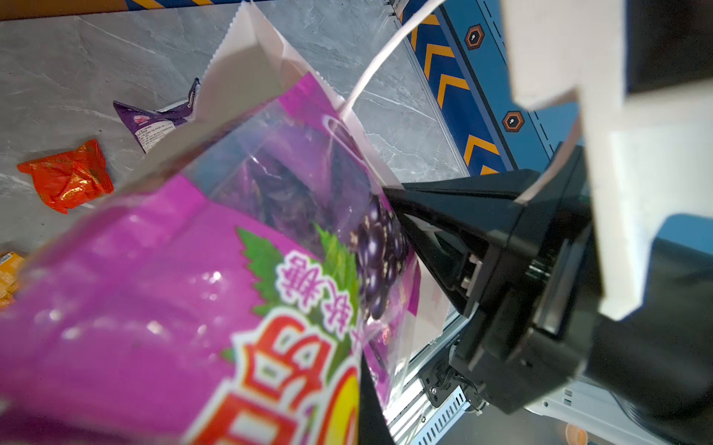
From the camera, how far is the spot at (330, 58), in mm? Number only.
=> 528
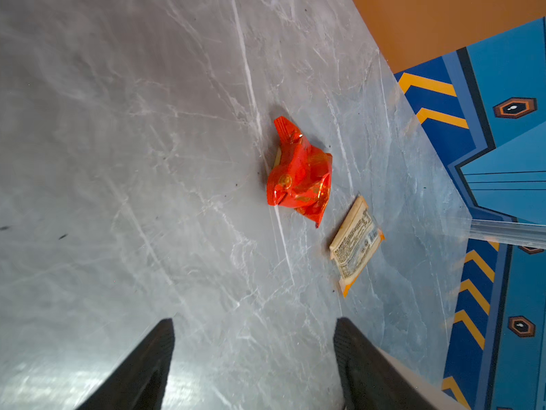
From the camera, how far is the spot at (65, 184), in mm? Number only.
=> 126
